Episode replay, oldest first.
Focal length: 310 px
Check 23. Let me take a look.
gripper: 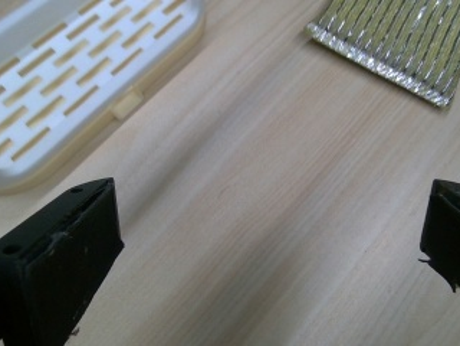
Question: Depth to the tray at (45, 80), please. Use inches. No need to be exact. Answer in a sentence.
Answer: The depth is 7 inches.

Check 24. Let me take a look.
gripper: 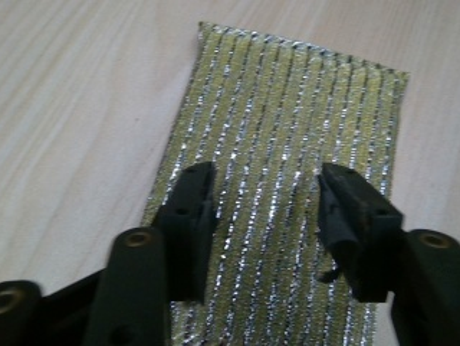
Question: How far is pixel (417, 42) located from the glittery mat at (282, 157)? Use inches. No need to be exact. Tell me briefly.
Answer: About 4 inches.

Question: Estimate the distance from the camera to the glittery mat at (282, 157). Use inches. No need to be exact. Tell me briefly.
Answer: 5 inches, roughly.

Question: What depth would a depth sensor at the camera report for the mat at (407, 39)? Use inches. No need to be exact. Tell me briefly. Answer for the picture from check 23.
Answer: 8 inches or so.

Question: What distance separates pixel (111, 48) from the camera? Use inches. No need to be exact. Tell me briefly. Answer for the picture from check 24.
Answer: 6 inches or so.

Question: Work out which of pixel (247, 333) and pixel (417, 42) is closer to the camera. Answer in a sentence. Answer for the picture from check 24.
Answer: Pixel (247, 333) is closer.

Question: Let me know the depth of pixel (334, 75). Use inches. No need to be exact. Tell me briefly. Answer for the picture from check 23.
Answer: Depth: 7 inches.

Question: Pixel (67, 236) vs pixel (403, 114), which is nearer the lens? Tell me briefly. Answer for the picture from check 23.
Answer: Pixel (67, 236), I think.

